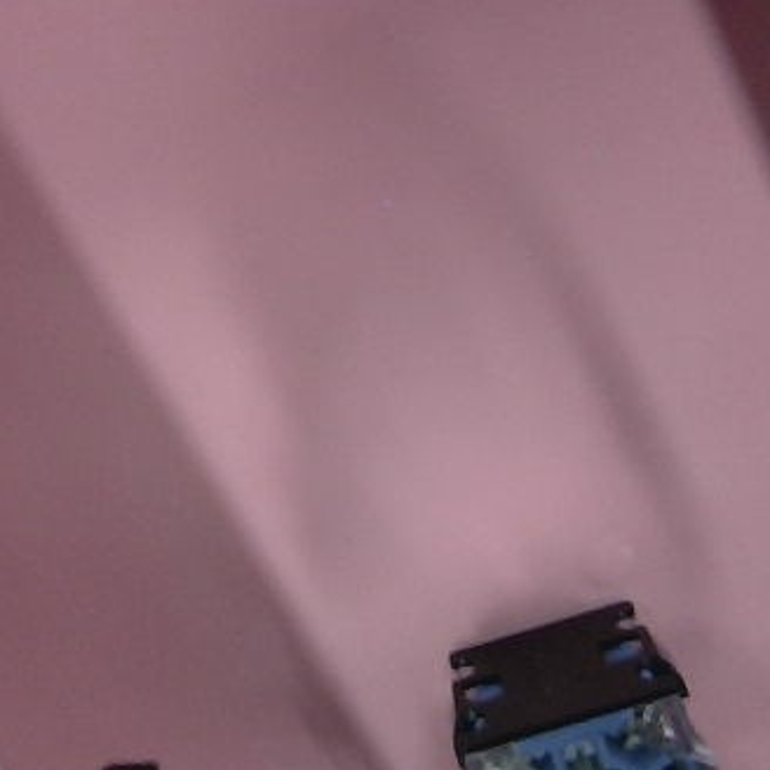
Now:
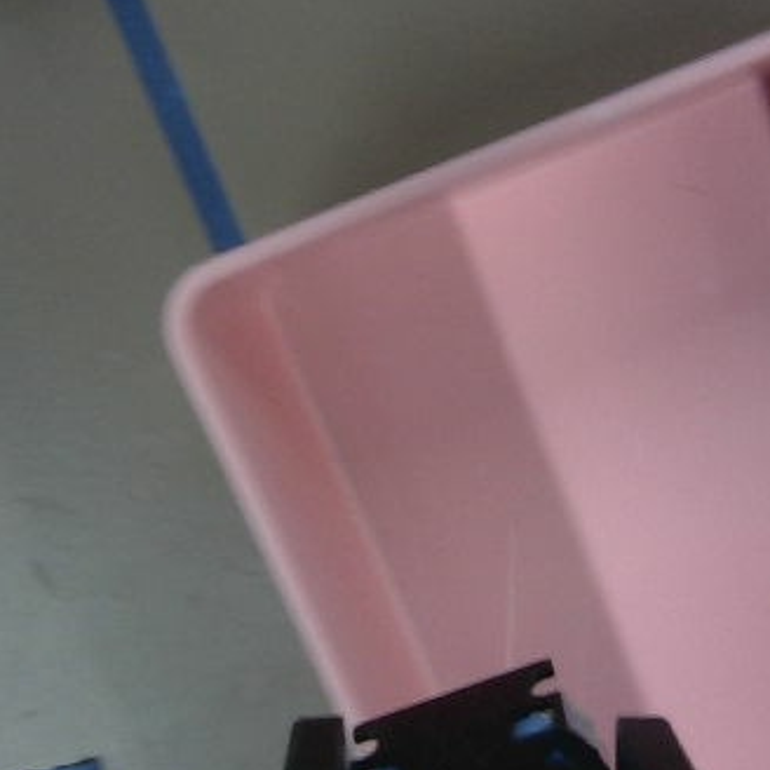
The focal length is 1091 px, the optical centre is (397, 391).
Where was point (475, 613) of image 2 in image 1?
[50, 646]
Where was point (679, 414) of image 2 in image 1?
[379, 232]
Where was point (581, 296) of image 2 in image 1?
[135, 3]
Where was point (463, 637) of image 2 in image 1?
[37, 689]
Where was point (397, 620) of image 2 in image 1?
out of view
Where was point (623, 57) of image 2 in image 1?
out of view
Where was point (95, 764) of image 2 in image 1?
out of view
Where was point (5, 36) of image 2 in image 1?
out of view
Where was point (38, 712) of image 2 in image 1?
out of view
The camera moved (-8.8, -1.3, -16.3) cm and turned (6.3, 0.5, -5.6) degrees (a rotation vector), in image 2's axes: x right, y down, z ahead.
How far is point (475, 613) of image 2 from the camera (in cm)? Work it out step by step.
In image 1: (50, 646)
Lens distortion: small
With the camera's turn undone = (50, 646) rotated by (-6.3, -0.5, 5.6) degrees = (-1, 740)
Parallax in x = -1 − 475 = -476 px
Pixels from centre = -1 − 397 = -398 px
Depth = (focal length × move right − pixels from centre × move ahead) ÷ parallax = (1091 × (-8.8) − (-398) × (-16.3)) ÷ (-476) = (-9600.8 − 6487.4) ÷ (-476) = -16088.2 ÷ (-476) = 33.8 cm
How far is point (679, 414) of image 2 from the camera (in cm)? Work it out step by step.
In image 1: (379, 232)
Lens distortion: small
With the camera's turn undone = (379, 232) rotated by (-6.3, -0.5, 5.6) degrees = (379, 351)
Parallax in x = 379 − 679 = -300 px
Pixels from centre = 379 − 397 = -18 px
Depth = (focal length × move right − pixels from centre × move ahead) ÷ parallax = (1091 × (-8.8) − (-18) × (-16.3)) ÷ (-300) = (-9600.8 − 293.4) ÷ (-300) = -9894.2 ÷ (-300) = 33.0 cm
